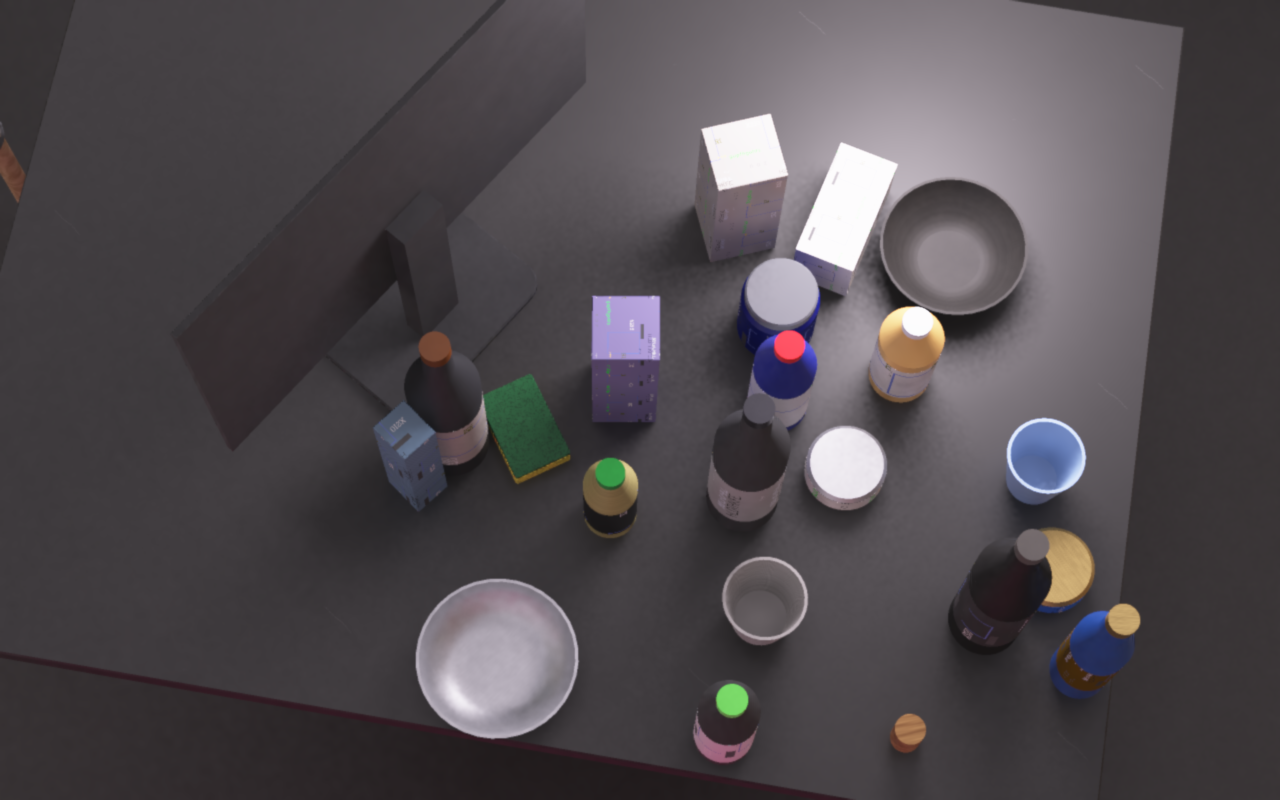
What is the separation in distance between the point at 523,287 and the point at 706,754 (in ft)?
1.79

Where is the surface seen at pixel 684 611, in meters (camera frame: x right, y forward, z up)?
(0.046, 2.494, -0.220)

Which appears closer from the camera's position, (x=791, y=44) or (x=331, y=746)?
(x=791, y=44)

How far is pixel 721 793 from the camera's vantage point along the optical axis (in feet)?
10.96

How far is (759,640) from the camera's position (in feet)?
7.92

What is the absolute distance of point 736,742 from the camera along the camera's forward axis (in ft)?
7.63

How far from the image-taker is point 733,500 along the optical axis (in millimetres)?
2420

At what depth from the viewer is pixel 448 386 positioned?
7.627 ft

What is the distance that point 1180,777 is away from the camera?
3.35 meters

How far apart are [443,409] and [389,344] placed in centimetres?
24.7

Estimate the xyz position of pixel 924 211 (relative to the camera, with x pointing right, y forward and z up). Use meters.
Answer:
(0.311, 2.622, 0.206)

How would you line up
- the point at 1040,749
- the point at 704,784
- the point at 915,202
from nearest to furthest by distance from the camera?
the point at 1040,749 < the point at 915,202 < the point at 704,784

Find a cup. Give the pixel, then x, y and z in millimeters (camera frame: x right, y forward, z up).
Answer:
[1043, 460], at (429, 2547, -64)

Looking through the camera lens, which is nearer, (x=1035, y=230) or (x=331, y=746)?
(x=1035, y=230)

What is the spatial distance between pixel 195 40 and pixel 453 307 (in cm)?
44.0

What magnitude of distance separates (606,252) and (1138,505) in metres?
1.19

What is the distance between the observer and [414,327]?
8.413 feet

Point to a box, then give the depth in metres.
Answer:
(844, 217), 2.555 metres

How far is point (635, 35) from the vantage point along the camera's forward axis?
2.70 metres
